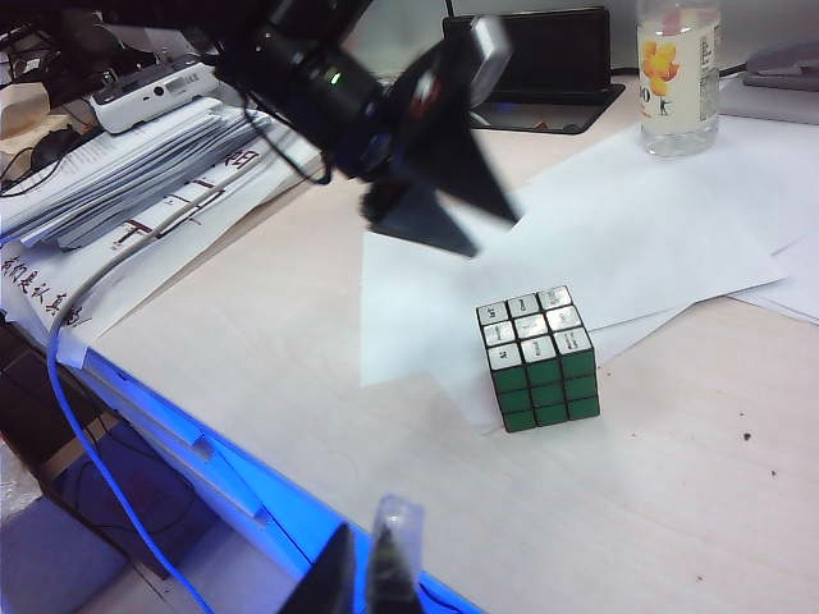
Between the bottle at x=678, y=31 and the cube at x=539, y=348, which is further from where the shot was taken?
the bottle
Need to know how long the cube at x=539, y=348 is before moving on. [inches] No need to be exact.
3 in
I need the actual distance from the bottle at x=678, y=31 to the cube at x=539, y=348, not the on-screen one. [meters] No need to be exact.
0.32 m
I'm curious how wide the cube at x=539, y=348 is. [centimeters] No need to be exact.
6 cm
